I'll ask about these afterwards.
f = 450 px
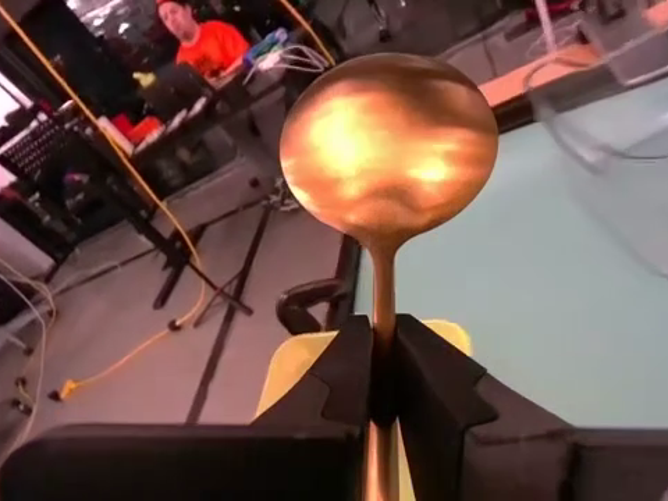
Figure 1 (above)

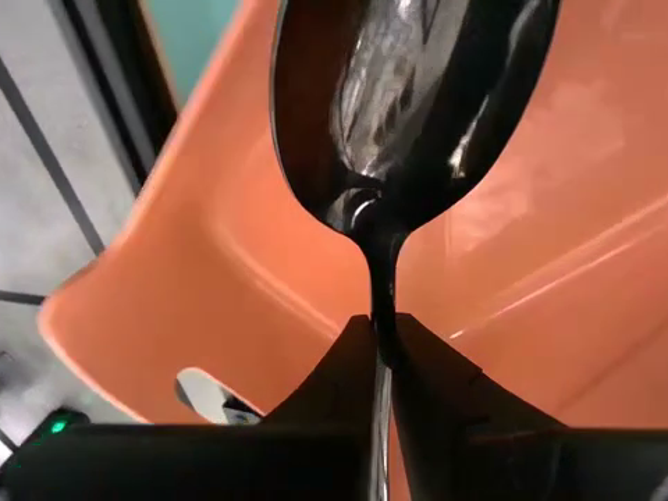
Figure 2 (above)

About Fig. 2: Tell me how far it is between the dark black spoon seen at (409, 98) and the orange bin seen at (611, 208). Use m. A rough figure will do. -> 0.1 m
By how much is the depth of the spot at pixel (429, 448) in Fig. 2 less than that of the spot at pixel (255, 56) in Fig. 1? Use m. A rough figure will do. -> 1.8 m
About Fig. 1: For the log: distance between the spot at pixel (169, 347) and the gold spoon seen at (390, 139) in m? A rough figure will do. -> 2.3 m
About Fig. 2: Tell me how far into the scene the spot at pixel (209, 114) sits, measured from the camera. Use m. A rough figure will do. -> 0.1 m
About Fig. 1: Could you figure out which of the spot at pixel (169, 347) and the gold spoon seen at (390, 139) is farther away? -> The spot at pixel (169, 347)
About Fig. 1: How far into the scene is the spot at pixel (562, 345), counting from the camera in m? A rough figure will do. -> 0.3 m
